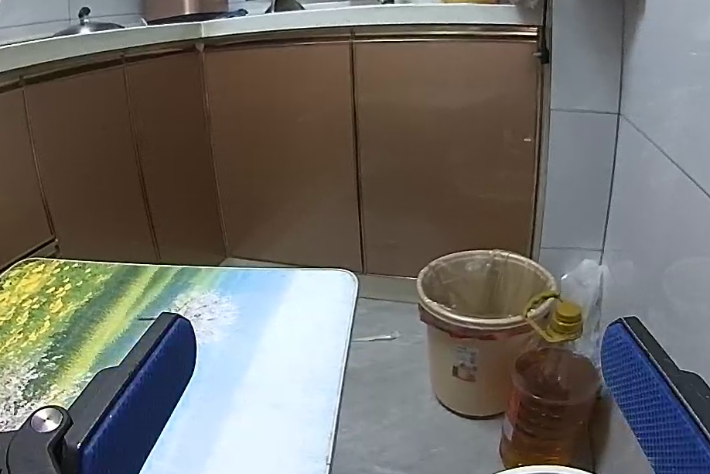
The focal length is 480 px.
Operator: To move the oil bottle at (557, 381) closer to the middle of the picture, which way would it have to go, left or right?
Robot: left
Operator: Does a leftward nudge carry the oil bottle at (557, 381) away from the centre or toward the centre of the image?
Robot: toward the centre
